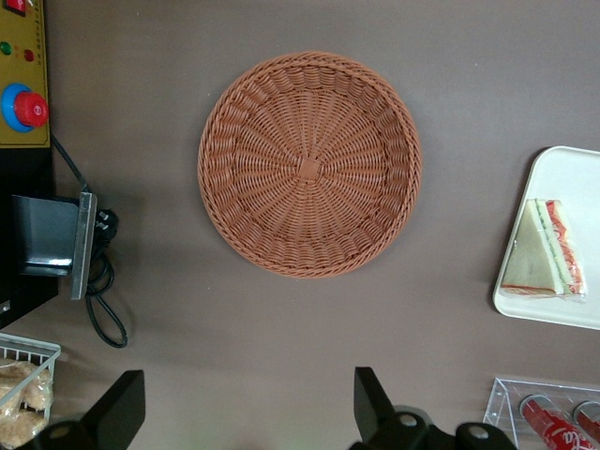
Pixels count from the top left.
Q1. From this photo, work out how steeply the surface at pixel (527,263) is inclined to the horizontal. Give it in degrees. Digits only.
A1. 86

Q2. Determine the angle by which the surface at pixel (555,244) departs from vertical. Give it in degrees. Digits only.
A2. 44

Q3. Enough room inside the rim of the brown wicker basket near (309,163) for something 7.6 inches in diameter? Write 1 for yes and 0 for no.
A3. 1

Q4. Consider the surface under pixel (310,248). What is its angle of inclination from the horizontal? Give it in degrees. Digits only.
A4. 41

